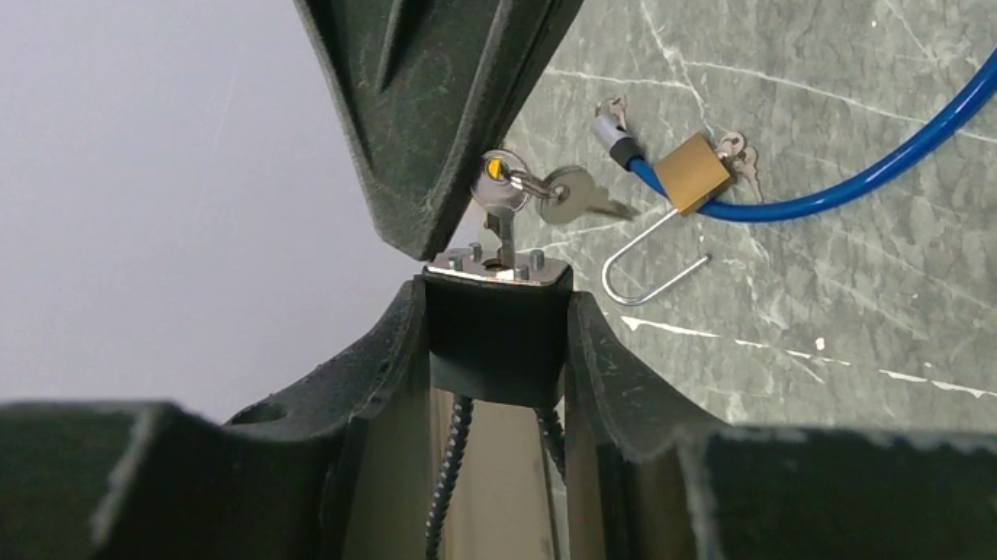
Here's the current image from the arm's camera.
Quick check: is the brass padlock at column 694, row 176 less than 9.6 centimetres wide? Write 1 for yes and 0 for no.

1

Against the key at column 566, row 205, is the brass padlock at column 694, row 176 farther from or nearer to the camera? Reply farther or closer.

Farther.

